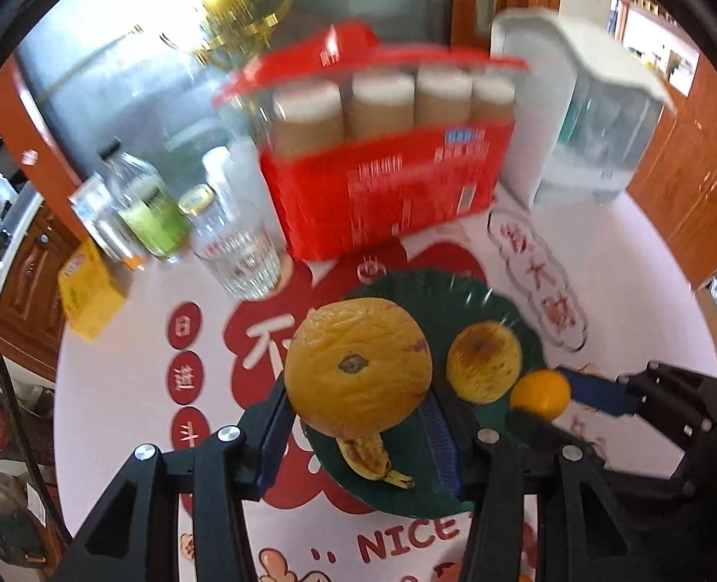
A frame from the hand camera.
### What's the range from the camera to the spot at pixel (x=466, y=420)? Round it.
Roughly 8 cm.

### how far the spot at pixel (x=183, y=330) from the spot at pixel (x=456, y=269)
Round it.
About 33 cm, straight-line.

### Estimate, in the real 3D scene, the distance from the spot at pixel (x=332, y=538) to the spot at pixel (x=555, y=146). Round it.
I get 48 cm.

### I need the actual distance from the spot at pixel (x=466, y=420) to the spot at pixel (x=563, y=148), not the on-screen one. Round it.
My estimate is 37 cm.

